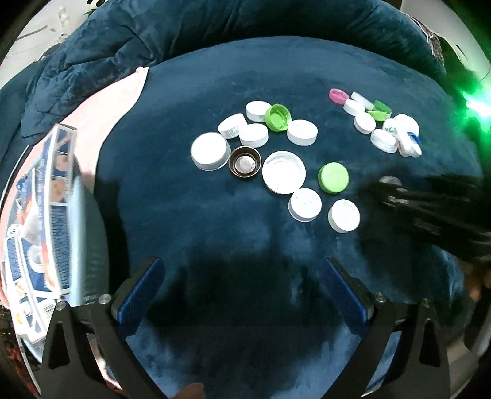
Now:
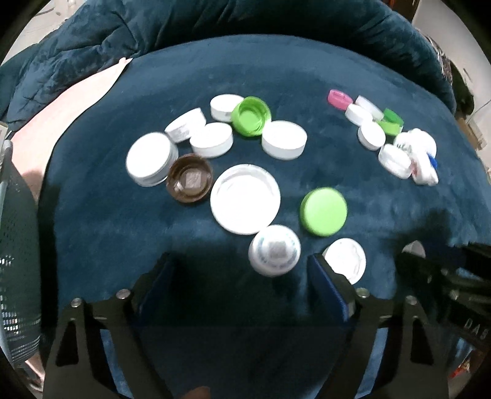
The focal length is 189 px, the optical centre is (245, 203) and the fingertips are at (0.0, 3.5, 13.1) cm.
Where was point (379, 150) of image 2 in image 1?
[370, 134]
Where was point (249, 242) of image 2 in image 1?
[288, 200]
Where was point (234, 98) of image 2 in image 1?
[264, 104]
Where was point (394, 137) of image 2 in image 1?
[383, 122]
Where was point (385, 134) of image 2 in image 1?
[375, 121]
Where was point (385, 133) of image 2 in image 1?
[375, 120]
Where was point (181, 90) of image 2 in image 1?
[213, 97]
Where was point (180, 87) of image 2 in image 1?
[210, 95]
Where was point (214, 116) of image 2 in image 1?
[250, 118]
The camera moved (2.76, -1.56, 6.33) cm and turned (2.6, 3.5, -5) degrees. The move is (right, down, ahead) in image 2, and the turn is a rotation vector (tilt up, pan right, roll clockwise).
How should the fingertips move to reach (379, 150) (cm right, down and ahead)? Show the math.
Same point in image 1: (370, 134)
Lens distortion: too large to triangulate
Estimated depth ≈ 15.0 cm
Right of the camera ≈ 13.6 cm
Down from the camera ≈ -5.4 cm
Offset = (right, down, depth) − fingertips = (13.6, -5.4, 15.0) − (0.0, 3.5, 13.1) = (13.6, -8.9, 1.9) cm
Between the fingers? no
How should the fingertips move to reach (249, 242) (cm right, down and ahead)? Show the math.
Same point in image 1: (288, 200)
Lens distortion: small
Corrected for the turn = (288, 200) rotated by (-2.6, -3.5, 5) degrees = (276, 212)
Shift in y = 212 − 242 = -30 px
Pixels from centre = 212 − 203 = 9 px
Depth = (focal length × move down − pixels from centre × move ahead) / shift = (189 × (-1.56) − 9 × 6.33) / (-30) = (-294.84 − 56.97) / (-30) = -351.81 / (-30) = 11.7 cm
Right of the camera = (x − centre x) × depth / focal length = (249 − 245) × 11.7 / 189 = 0.2 cm
Down from the camera = (y − centre y) × depth / focal length = (242 − 203) × 11.7 / 189 = 2.4 cm
Offset = (right, down, depth) − fingertips = (0.2, 2.4, 11.7) − (0.0, 3.5, 13.1) = (0.2, -1.1, -1.4) cm
Between the fingers? maybe
